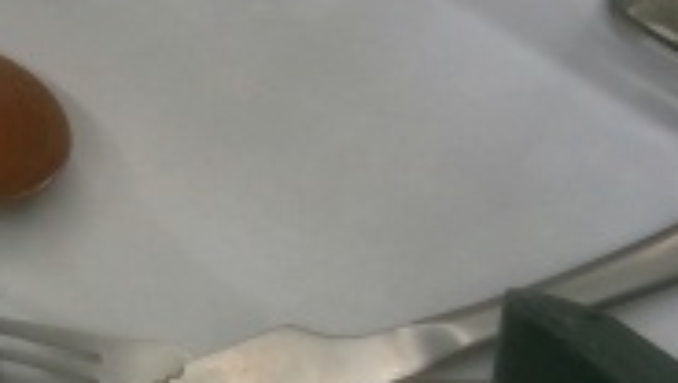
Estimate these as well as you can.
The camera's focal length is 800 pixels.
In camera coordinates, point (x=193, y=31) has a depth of 222 millimeters.
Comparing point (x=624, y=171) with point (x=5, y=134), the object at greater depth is point (x=624, y=171).
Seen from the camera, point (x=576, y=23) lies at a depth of 240 millimeters.
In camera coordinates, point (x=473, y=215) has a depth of 207 millimeters.
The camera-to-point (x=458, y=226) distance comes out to 205 millimeters.
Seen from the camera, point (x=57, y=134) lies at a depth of 181 millimeters.
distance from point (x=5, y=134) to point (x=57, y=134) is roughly 12 millimeters
